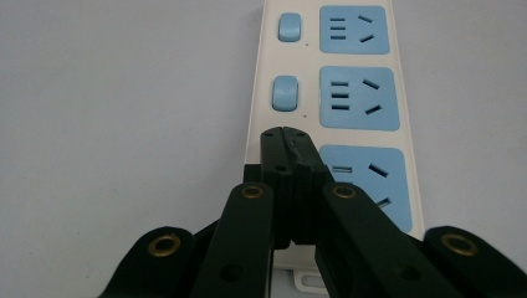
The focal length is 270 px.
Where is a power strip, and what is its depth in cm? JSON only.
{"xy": [332, 87], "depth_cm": 12.6}
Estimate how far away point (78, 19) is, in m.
0.197
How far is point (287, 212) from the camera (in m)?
0.078
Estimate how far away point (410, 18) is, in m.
0.178
